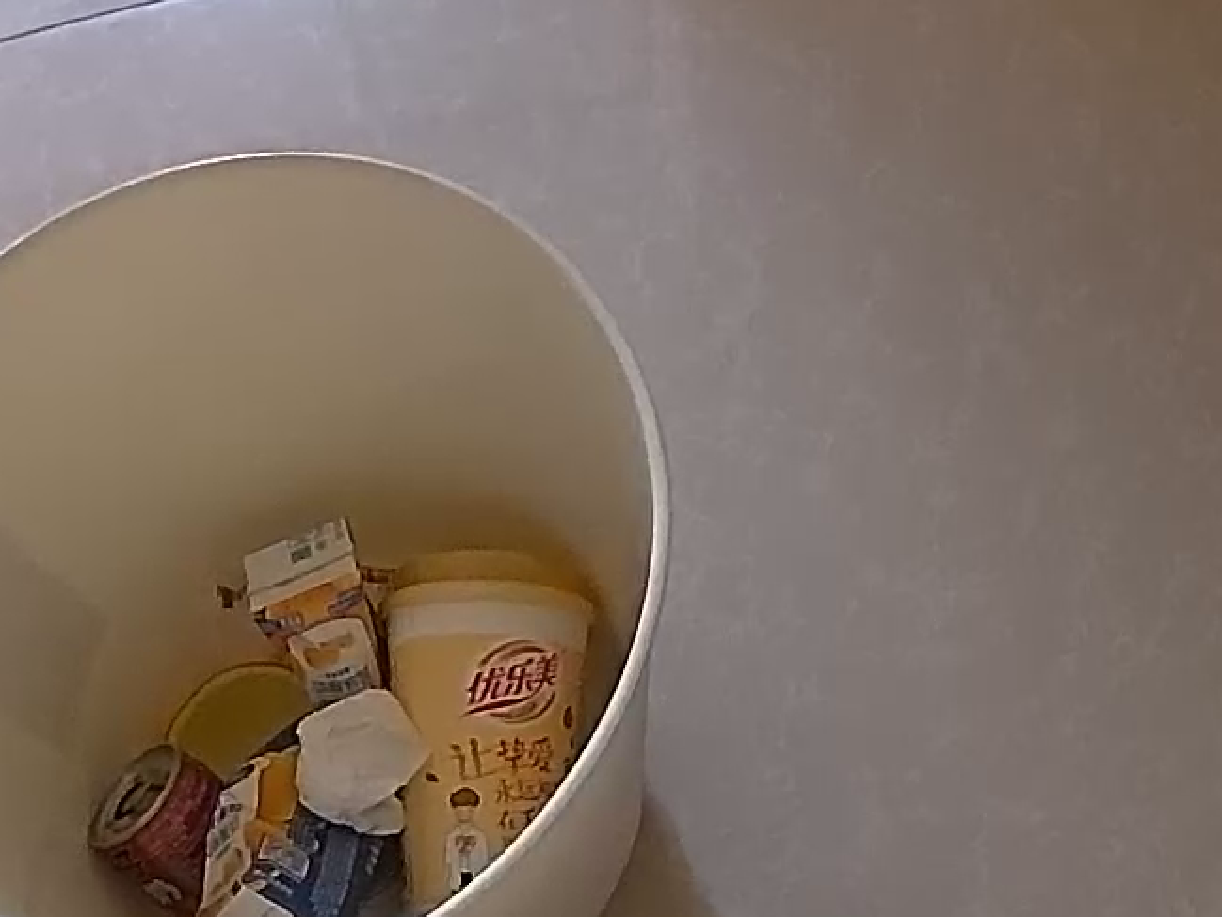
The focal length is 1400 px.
After exchanging the two side halves of this picture, would the left half contain the white tissue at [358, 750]?
=> no
In a 1x2 grid whose cells are indexed by increasing x, which cell contains the white tissue, column 0 or column 1?
=> column 0
